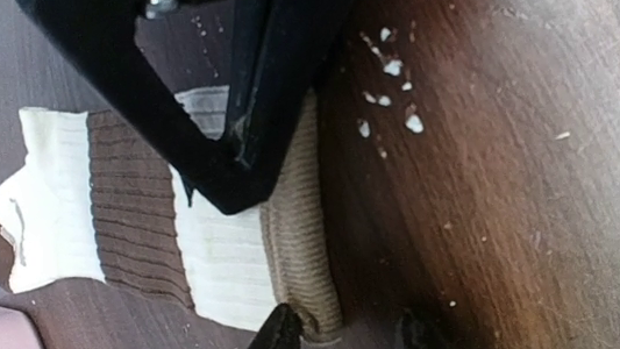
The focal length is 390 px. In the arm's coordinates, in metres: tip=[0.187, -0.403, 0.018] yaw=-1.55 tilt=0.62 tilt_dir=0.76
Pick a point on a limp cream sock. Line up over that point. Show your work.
Limp cream sock: pixel (94, 207)
Spot straight below the gripper: (360, 310)
Offset right in the image ≈ -0.127 m
Offset up in the image ≈ 0.015 m
Image right, in the arm's axes = (cos(yaw), sin(yaw)) = (cos(-1.55), sin(-1.55)) = (0.021, -1.000)
Image up, in the arm's axes = (-sin(yaw), cos(yaw)) = (1.000, 0.021)
Move = offset right * image right + offset up * image up = -0.127 * (0.021, -1.000) + 0.015 * (1.000, 0.021) = (0.012, 0.127) m
Target = tip + move = (0.187, -0.403) + (0.012, 0.127) = (0.199, -0.276) m
Distance to move = sqrt(0.012^2 + 0.127^2) = 0.128 m
Lined up to begin with (within 0.02 m)? 0.128 >= 0.02, so no
